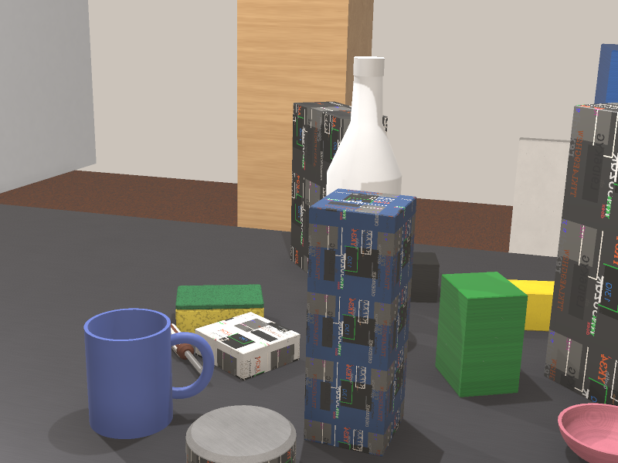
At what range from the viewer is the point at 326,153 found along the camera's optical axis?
1004 millimetres

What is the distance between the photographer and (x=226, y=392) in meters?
0.762

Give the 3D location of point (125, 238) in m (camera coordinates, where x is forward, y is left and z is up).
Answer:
(1.232, 0.277, -0.010)

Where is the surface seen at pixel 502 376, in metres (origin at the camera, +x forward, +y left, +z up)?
(0.765, -0.181, -0.136)

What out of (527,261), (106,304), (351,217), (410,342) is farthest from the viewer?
(527,261)

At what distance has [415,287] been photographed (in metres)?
0.994

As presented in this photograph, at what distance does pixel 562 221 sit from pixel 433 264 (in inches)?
9.59

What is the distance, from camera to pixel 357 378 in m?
0.650

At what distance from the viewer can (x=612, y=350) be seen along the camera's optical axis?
28.83 inches

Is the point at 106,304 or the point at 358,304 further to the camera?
the point at 106,304

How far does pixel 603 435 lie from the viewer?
0.691 metres

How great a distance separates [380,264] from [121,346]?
0.218 metres

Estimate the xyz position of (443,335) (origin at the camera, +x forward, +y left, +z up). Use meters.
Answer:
(0.799, -0.131, -0.102)

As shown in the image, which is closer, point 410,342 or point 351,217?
point 351,217

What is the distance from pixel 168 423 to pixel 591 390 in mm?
389

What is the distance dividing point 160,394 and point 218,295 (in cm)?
23.2

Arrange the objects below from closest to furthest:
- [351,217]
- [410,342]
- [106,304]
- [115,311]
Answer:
[351,217] < [115,311] < [410,342] < [106,304]

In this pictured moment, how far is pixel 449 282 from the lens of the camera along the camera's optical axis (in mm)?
778

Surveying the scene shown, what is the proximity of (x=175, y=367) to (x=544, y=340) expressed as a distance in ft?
1.313

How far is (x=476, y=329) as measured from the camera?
745 millimetres

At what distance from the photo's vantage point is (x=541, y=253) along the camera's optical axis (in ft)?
9.141

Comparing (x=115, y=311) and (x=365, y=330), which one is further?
(x=115, y=311)

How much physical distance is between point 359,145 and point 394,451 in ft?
0.967
